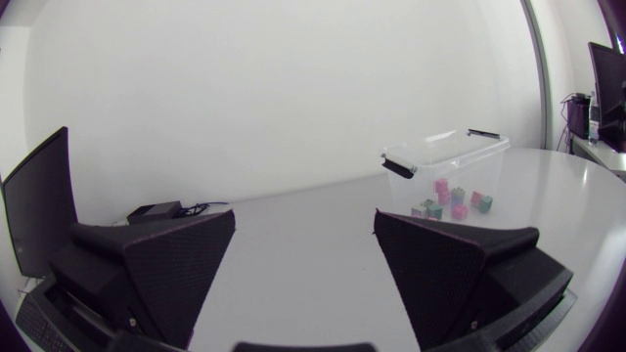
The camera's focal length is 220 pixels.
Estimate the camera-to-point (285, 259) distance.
About 43.8 centimetres.
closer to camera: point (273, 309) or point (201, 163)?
Point (273, 309).
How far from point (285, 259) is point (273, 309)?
About 13.8 centimetres.
